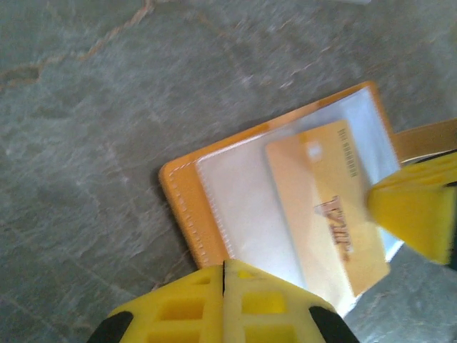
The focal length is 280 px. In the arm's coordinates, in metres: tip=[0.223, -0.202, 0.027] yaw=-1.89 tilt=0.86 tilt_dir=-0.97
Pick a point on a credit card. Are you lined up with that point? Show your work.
Credit card: pixel (321, 207)
Going straight down, the gripper lands at: (202, 270)
Gap right in the image ≈ 0.056 m
Gap up in the image ≈ 0.025 m
Image right, in the arm's axes = (cos(yaw), sin(yaw)) = (cos(-1.89), sin(-1.89)) = (-0.314, -0.949)
Image up, in the arm's axes = (-sin(yaw), cos(yaw)) = (0.949, -0.314)
Move = gap right · image right + gap up · image up = 0.056 · (-0.314, -0.949) + 0.025 · (0.949, -0.314) = (0.006, -0.061) m
New position = tip + move = (0.223, -0.202) + (0.006, -0.061) = (0.229, -0.263) m
Length of the move = √(0.006² + (-0.061)²) = 0.061 m
Lined up (within 0.02 m)? 0.061 ≥ 0.02, so no
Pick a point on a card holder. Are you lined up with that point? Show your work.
Card holder: pixel (187, 200)
Going straight down, the gripper lands at: (202, 270)
Gap right in the image ≈ -0.010 m
Gap up in the image ≈ 0.026 m
Image right, in the arm's axes = (cos(yaw), sin(yaw)) = (cos(-1.89), sin(-1.89)) = (-0.314, -0.949)
Image up, in the arm's axes = (-sin(yaw), cos(yaw)) = (0.949, -0.314)
Move = gap right · image right + gap up · image up = -0.010 · (-0.314, -0.949) + 0.026 · (0.949, -0.314) = (0.028, 0.001) m
New position = tip + move = (0.223, -0.202) + (0.028, 0.001) = (0.251, -0.201) m
Length of the move = √(0.028² + 0.001²) = 0.028 m
Lined up (within 0.02 m)? 0.028 ≥ 0.02, so no
